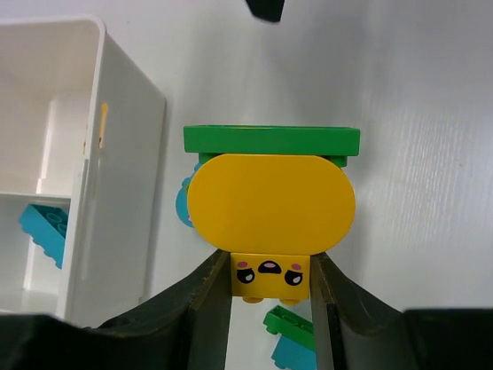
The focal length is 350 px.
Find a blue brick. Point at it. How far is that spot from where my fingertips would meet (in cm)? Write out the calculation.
Where the fingertips would meet: pixel (271, 256), depth ~ 14.9 cm
Blue brick: pixel (290, 355), depth ~ 24.4 cm
Ahead = object depth - fingertip depth = 24.4 - 14.9 = 9.5 cm
Right of the fingertips ~ 0.9 cm
Down from the fingertips ~ 8.2 cm
Total distance = sqrt(ahead**2 + right**2 + down**2) = sqrt(9.5**2 + 0.9**2 + 8.2**2) = 12.6 cm
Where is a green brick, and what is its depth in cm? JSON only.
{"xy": [280, 319], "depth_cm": 24.8}
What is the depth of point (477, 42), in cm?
26.6
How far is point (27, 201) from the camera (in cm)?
31.1
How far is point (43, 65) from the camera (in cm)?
29.2
